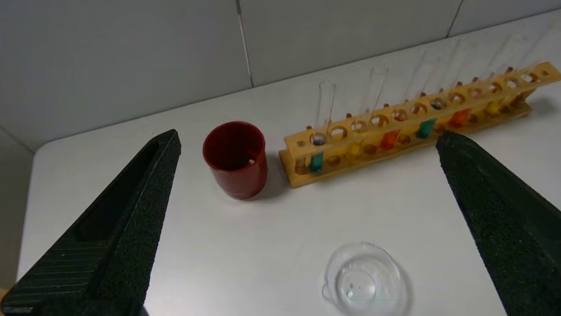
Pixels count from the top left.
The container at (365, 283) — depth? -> Roughly 42.4 cm
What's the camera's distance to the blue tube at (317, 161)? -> Roughly 48.0 cm
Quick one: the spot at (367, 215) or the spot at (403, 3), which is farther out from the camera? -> The spot at (403, 3)
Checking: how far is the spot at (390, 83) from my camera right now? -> Roughly 60.6 cm
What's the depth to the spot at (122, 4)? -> Roughly 43.1 cm
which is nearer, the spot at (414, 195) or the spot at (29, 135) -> The spot at (414, 195)
